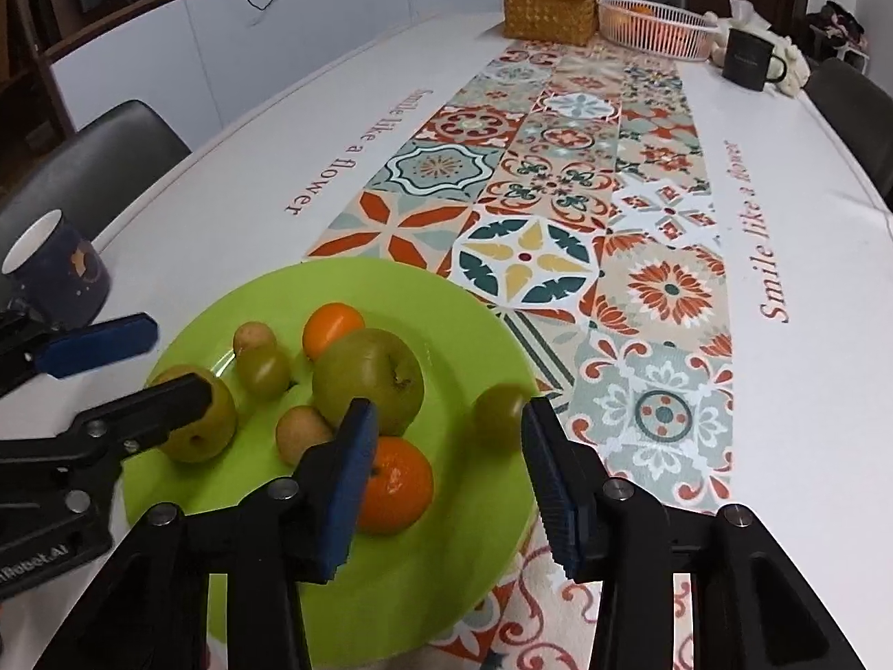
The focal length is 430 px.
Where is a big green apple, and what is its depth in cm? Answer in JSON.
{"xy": [368, 379], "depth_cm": 16.5}
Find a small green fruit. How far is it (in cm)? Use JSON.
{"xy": [502, 411], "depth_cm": 17.0}
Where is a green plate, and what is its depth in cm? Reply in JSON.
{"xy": [444, 304], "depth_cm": 22.7}
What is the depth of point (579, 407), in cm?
20.0
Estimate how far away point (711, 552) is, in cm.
6.3
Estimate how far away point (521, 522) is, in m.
0.146
